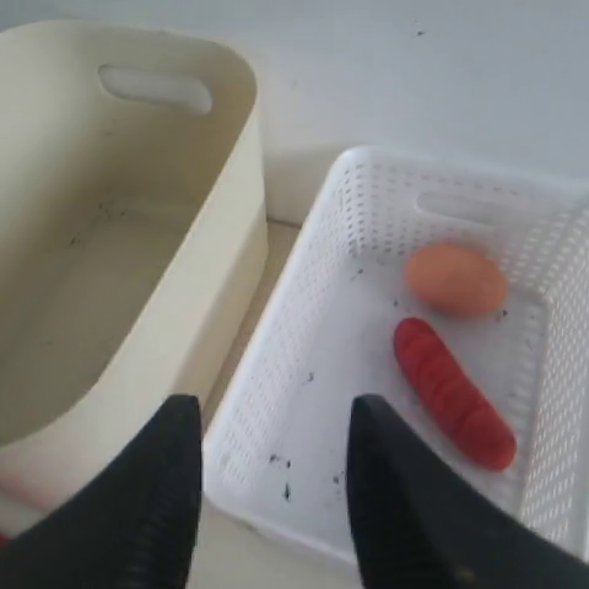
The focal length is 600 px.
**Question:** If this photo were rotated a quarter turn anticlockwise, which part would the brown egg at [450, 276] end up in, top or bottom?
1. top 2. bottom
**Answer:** 1

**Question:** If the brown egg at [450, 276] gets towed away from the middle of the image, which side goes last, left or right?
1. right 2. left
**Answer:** 2

